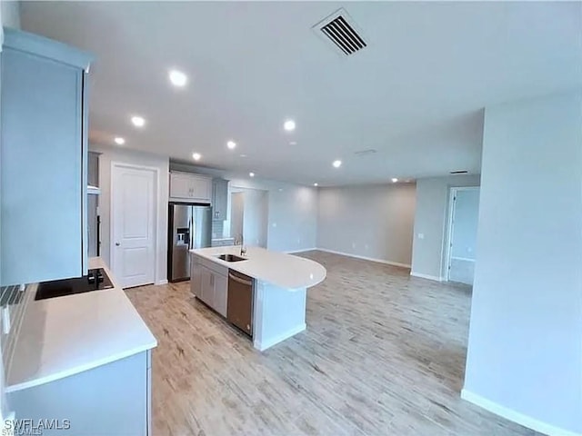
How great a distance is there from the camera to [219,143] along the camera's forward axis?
398cm

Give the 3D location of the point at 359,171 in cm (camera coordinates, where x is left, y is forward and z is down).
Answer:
(-154, 599, -105)

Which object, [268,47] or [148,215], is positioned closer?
[268,47]

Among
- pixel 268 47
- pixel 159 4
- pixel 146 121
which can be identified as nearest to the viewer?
pixel 159 4

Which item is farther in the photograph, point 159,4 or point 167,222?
point 167,222

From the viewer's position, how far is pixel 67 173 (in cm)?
112

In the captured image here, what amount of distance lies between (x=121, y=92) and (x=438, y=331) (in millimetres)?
4584

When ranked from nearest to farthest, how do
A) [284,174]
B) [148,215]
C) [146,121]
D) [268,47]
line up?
[268,47] < [146,121] < [148,215] < [284,174]

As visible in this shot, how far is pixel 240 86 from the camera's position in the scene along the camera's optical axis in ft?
6.83

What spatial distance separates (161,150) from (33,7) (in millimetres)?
3450

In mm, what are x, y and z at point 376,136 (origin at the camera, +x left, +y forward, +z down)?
(-1059, 3299, -1003)

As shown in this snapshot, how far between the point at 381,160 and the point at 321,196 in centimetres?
565

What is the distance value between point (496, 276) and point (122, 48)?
314cm

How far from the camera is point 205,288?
404 centimetres

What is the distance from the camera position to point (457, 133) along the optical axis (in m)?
3.07

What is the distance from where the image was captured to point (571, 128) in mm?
1906

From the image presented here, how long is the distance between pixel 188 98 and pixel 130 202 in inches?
128

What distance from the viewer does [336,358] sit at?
2.91 metres

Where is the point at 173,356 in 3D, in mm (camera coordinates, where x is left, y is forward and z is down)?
(1234, 2805, 1453)

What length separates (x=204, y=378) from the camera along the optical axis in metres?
2.47

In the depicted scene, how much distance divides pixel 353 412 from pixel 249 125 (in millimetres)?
2934

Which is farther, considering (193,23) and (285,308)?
(285,308)

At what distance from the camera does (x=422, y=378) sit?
2625 mm
